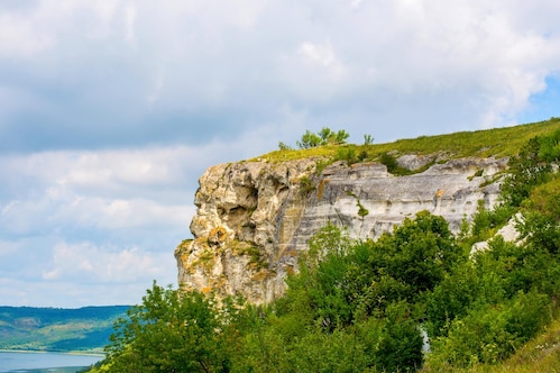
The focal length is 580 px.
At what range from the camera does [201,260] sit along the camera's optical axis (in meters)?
74.2

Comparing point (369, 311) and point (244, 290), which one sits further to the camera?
point (244, 290)

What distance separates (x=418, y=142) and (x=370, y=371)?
5795cm

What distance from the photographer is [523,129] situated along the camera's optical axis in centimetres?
6531

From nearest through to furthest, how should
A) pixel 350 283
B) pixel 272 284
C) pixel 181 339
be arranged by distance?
1. pixel 181 339
2. pixel 350 283
3. pixel 272 284

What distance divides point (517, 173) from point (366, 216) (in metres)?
21.9

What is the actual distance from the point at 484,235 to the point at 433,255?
24.9 feet

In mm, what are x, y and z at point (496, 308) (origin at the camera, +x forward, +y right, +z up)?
(20758, 7768, -4368)

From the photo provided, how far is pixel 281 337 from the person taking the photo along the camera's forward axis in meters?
17.8

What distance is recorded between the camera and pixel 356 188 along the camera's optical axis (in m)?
62.8

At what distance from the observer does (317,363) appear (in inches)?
559

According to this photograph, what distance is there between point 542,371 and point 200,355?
1939cm

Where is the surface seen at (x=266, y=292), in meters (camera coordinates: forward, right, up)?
(67.80, -1.55, -12.28)

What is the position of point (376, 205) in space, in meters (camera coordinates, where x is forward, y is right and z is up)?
(60.20, 9.99, -1.92)

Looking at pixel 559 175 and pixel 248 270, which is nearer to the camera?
pixel 559 175

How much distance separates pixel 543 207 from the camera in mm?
28717

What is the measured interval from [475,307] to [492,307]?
83 centimetres

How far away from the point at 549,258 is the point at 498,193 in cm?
2459

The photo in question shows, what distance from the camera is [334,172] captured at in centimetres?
6709

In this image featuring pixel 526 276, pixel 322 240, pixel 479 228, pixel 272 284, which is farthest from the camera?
pixel 272 284

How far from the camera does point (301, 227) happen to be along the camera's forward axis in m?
65.8

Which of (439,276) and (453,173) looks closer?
(439,276)

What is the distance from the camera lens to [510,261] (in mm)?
24463
